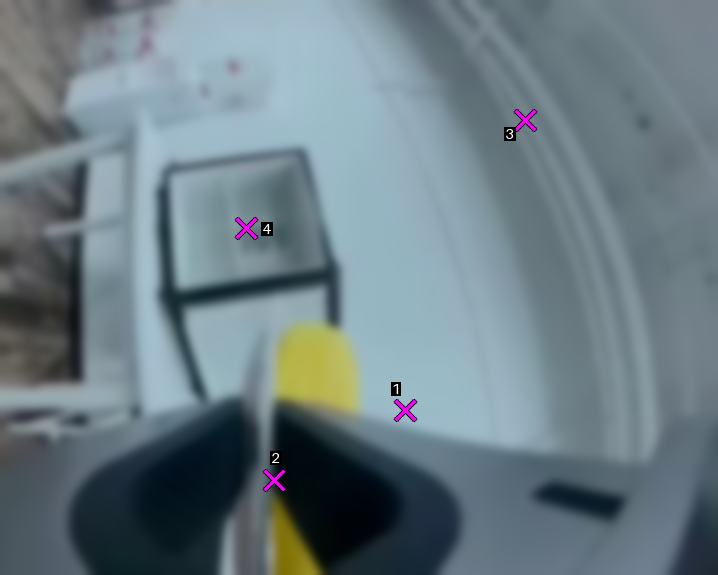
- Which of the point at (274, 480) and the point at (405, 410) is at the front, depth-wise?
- the point at (274, 480)
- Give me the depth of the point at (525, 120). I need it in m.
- 1.68 metres
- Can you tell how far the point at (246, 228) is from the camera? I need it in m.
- 0.98 metres
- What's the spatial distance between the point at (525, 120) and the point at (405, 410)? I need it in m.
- 1.77 metres
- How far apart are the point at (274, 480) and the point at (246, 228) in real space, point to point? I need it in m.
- 0.99 metres
